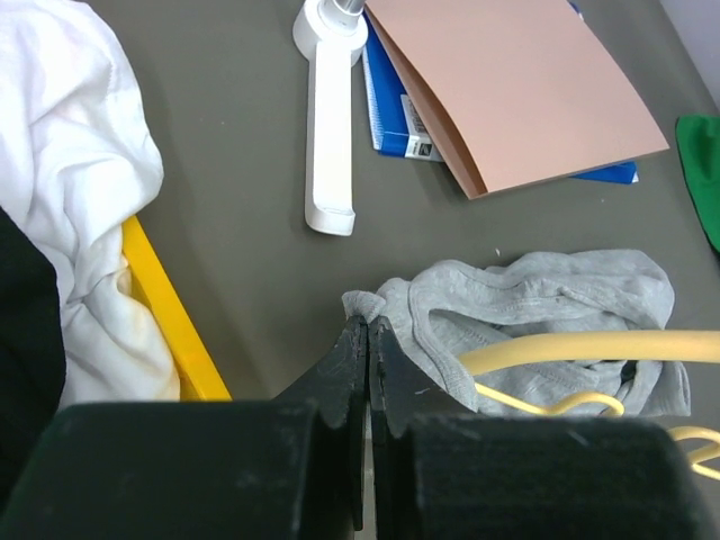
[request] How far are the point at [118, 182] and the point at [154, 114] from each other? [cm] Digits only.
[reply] 12.3
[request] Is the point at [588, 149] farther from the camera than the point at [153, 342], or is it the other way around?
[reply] point at [588, 149]
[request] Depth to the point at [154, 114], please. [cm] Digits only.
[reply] 29.5
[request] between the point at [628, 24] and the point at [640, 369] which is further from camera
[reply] point at [628, 24]
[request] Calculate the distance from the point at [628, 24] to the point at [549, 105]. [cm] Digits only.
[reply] 32.6
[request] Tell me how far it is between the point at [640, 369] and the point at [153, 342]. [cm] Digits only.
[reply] 29.9
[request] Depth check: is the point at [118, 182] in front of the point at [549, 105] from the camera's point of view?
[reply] yes
